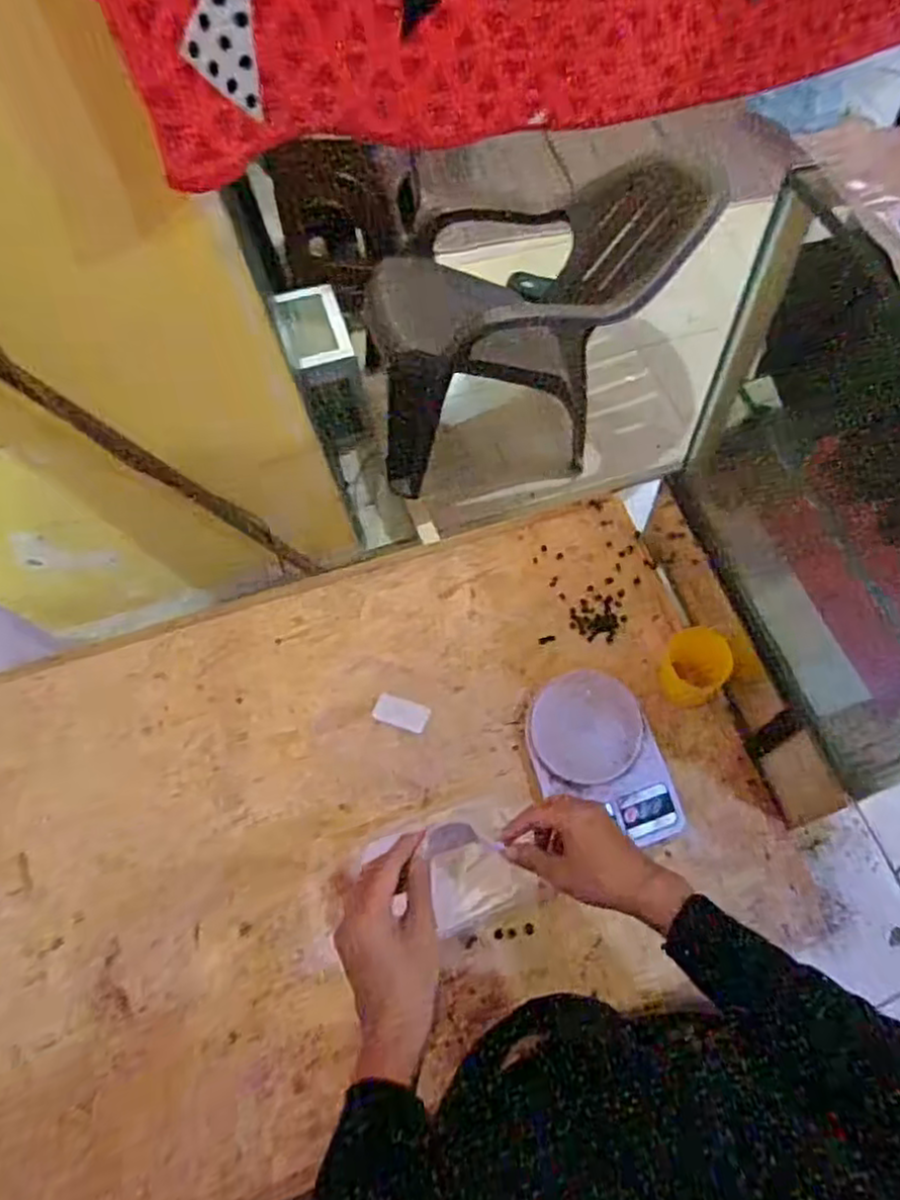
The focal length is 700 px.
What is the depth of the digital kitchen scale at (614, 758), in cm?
78.1
